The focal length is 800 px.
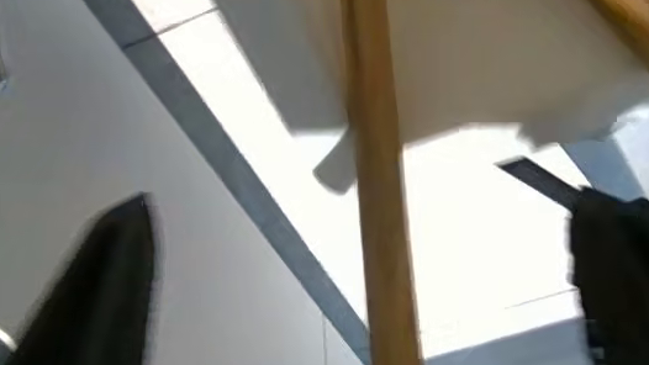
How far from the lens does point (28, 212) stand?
49.7 centimetres

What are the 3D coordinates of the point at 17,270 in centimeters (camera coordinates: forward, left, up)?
(46.6, 18.3, -5.3)

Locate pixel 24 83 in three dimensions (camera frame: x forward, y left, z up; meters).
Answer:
(0.555, 0.209, 0.068)

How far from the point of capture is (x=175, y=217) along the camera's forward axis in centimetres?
71.9

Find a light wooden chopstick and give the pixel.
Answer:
[383,324]

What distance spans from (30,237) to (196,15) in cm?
40.0

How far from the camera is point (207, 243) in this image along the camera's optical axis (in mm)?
763

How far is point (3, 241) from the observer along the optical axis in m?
0.462

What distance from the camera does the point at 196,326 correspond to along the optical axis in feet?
2.194

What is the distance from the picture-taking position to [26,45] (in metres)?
0.581

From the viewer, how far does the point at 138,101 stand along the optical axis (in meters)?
0.732

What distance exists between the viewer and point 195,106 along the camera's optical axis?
2.845 feet
